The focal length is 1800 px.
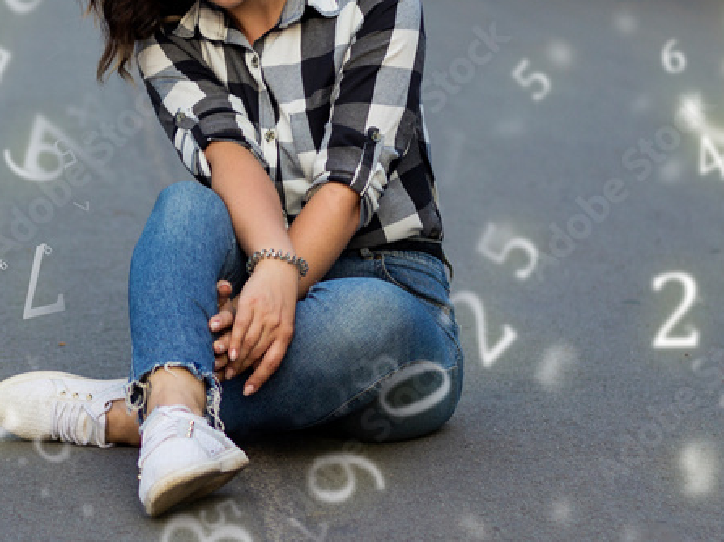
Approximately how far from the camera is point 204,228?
3371mm

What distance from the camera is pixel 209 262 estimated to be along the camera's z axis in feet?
11.0

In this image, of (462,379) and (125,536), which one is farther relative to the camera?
(462,379)

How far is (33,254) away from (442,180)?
1.75 meters

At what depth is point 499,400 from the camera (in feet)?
13.3

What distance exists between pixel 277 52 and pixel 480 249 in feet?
6.63

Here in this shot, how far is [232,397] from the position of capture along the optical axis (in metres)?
3.47

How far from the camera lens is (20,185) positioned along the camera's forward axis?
6.23 metres

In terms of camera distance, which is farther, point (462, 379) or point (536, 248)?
point (536, 248)

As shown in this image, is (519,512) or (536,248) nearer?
(519,512)

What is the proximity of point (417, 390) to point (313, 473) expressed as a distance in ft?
0.89

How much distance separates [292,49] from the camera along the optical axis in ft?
11.7

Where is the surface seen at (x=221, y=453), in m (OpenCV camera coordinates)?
(-0.25, 0.32, 3.16)

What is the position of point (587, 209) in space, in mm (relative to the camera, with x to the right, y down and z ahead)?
(737, -204, 5970)

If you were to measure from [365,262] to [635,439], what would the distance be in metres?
0.68

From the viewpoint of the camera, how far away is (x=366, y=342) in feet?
11.3

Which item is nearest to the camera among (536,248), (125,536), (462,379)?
(125,536)

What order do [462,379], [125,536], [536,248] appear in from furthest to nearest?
1. [536,248]
2. [462,379]
3. [125,536]

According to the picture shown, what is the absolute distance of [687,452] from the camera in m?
3.73

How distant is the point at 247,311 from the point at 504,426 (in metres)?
0.79

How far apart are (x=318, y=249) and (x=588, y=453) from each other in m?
0.72

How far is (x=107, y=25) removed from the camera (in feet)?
11.9

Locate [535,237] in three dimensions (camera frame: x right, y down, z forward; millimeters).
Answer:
(533, -106, 5611)
